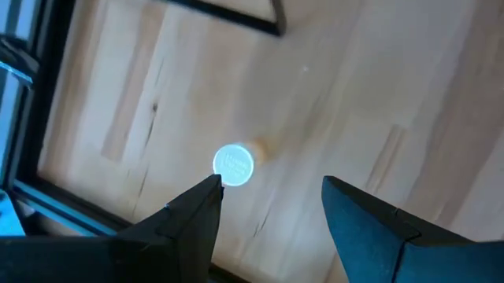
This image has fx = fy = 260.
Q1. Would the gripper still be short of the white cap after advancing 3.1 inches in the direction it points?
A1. no

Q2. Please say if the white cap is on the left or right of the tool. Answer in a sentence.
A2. Pretty sure it's left.

